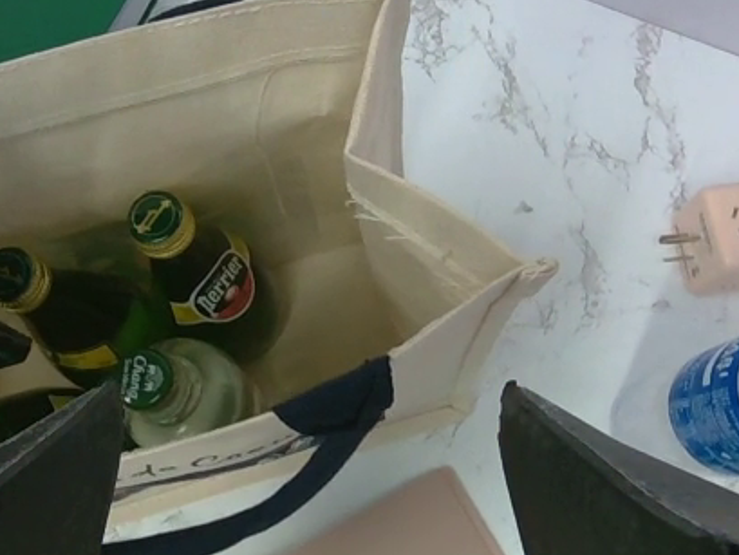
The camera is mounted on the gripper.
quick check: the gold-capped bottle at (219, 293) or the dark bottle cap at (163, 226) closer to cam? dark bottle cap
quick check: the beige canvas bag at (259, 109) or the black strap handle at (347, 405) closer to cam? black strap handle
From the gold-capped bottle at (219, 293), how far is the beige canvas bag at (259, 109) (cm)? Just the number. 10.7
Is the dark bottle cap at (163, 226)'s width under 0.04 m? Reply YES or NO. YES
